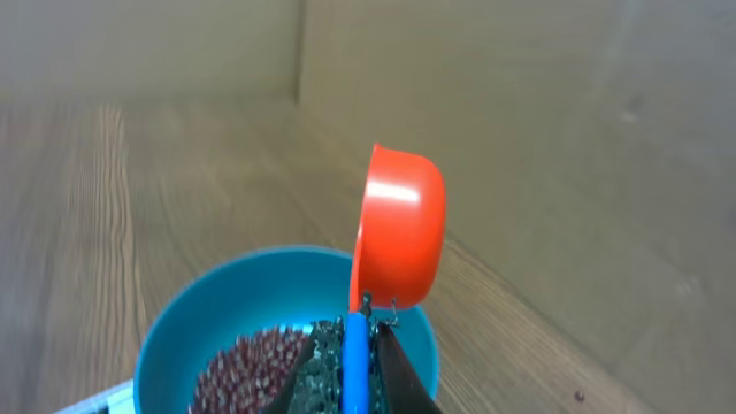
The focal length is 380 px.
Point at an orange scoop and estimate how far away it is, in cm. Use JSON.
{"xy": [403, 213], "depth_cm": 12.4}
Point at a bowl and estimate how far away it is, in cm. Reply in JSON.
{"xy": [280, 288], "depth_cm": 29.1}
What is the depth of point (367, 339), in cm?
8.2
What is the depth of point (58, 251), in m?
0.393
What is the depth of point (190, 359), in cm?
24.5
